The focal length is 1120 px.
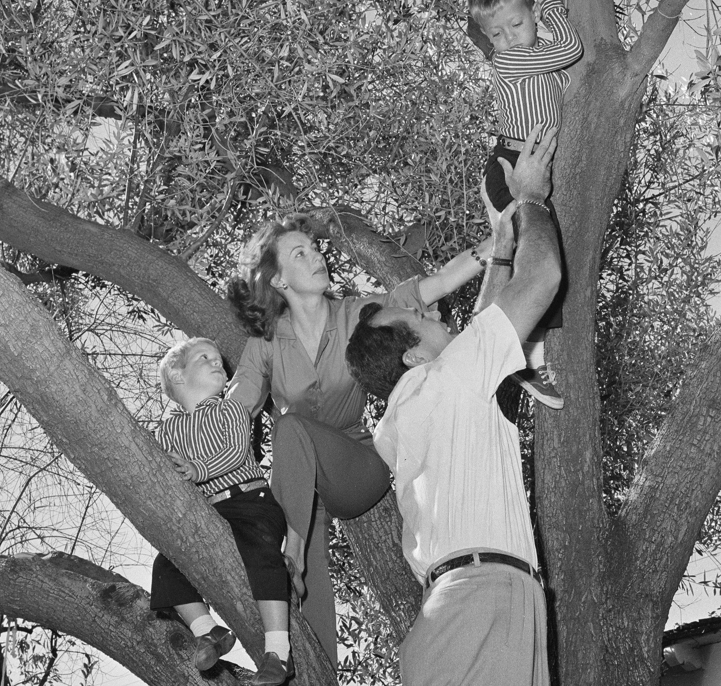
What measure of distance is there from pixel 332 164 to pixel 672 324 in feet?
8.29

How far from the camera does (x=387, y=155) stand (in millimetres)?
6220

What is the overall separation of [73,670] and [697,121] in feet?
17.5

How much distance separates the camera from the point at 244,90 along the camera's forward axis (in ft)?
17.6

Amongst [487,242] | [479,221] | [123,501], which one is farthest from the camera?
[479,221]

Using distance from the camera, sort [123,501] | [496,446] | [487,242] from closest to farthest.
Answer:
[496,446] → [123,501] → [487,242]

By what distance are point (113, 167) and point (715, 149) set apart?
3120 mm

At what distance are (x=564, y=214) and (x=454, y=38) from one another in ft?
5.07

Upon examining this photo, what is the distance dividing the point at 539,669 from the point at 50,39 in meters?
3.69

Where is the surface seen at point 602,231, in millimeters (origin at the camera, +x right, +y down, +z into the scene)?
(1128, -523, 5270)

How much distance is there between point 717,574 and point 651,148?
10.4 ft

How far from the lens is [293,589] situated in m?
4.48

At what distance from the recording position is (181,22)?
17.3 ft

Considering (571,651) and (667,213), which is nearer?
(571,651)

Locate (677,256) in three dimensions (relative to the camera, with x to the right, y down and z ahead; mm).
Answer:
(2029, -556, 7265)

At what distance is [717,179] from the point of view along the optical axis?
6980 mm

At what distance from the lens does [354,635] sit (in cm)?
772

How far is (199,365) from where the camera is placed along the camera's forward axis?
17.4 ft

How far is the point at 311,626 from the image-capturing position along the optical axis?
15.7ft

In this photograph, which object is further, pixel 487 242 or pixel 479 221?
pixel 479 221

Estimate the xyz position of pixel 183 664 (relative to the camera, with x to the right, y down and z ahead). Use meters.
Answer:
(-0.75, 1.37, 4.78)

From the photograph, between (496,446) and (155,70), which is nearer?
(496,446)

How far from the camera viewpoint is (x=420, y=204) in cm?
624
